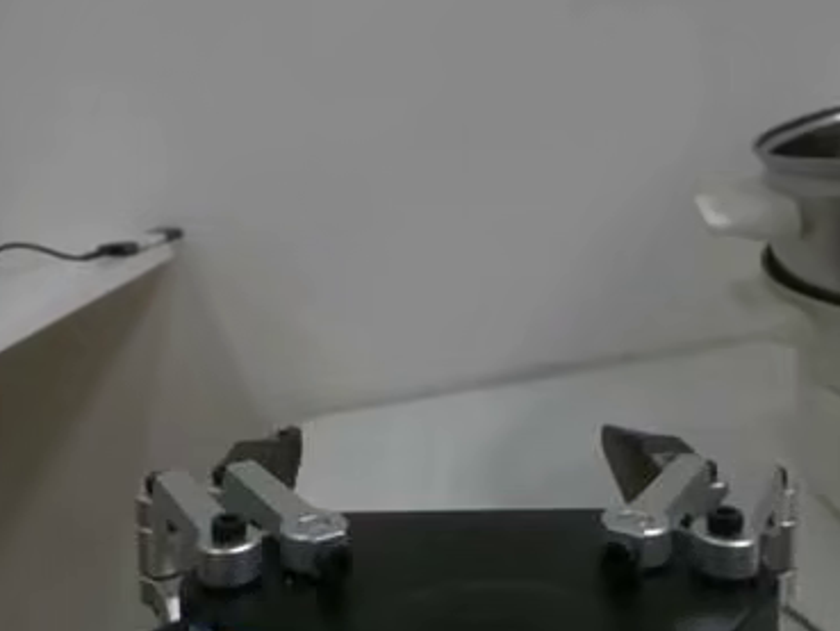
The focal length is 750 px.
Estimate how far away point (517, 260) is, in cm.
72.7
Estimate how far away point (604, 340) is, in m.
0.73
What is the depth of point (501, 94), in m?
0.69
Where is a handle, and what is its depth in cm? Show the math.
Position in the image: (750, 212)
Edge pixels: (700, 211), (800, 211)
Span in pixels = 800 − 700 = 100 px
Real span ≈ 5.1 cm
Depth = focal length × real span ÷ span in pixels = 750 × 5.1 ÷ 100 = 38.2 cm
